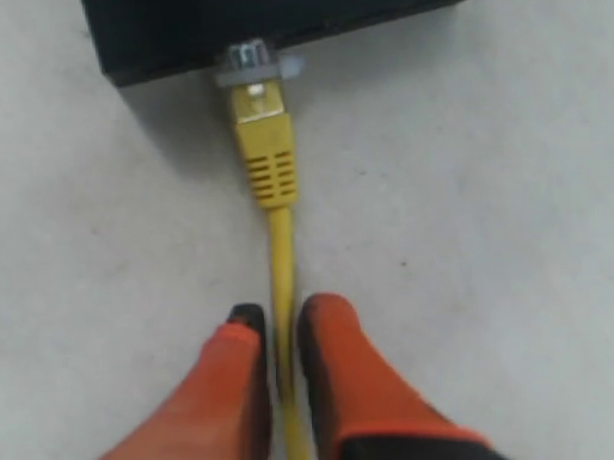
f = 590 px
> Would you say the spot at 104,154 lies more than 70 mm from where the camera is?
(a) No
(b) Yes
b
> Compare the depth of the spot at 484,312 and the spot at 176,231. Which is farther?
(a) the spot at 484,312
(b) the spot at 176,231
a
> Can you tell how far the spot at 29,123 is from the camera?
(a) 221 mm
(b) 122 mm
(c) 401 mm
(d) 726 mm
b
> i need the depth for the spot at 355,363
(a) 55 mm
(b) 92 mm
b
> Quick one: depth of the spot at 232,268?
(a) 136 mm
(b) 250 mm
a
> If I'm looking through this camera, how far away is the spot at 241,201?
(a) 135 mm
(b) 207 mm
a
